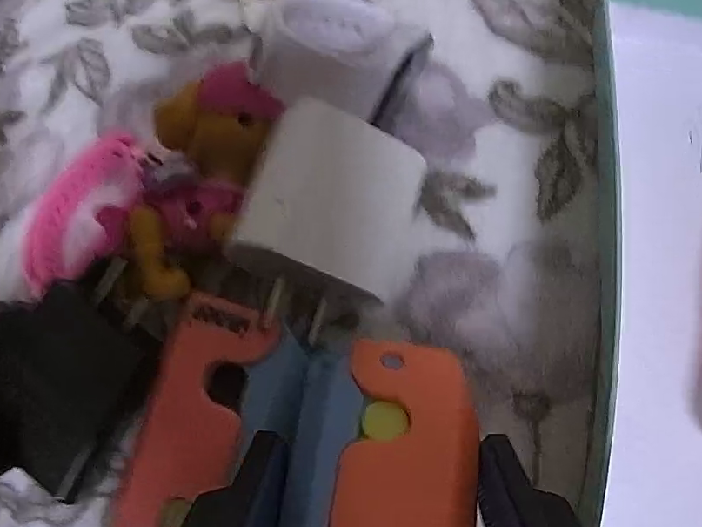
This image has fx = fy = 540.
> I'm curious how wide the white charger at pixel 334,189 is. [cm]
4.0
